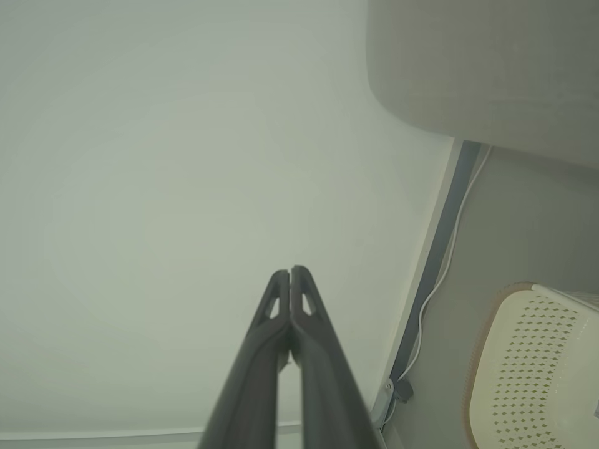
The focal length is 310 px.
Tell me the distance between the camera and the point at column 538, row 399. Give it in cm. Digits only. 47.9
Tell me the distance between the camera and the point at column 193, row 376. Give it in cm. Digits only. 82.5
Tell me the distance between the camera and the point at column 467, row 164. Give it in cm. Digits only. 71.6
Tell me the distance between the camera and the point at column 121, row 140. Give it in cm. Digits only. 56.8
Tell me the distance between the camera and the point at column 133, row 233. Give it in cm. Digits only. 63.9
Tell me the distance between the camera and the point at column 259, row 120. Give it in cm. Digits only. 60.6
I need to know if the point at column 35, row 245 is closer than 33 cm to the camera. No
